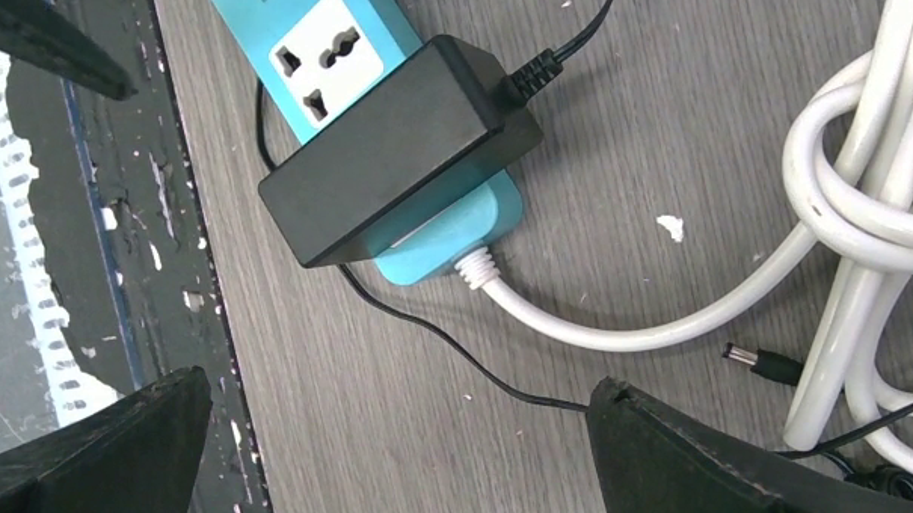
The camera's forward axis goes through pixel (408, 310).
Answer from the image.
If the camera's axes are x right, y forward, z up, what are the coordinates of the adapter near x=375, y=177 relative to the camera, in millimetres?
-9, 173, 35

Position of the teal power strip w.r.t. the fingertips, camera axes x right, y forward, z up, in millimetres.
-26, 69, 112

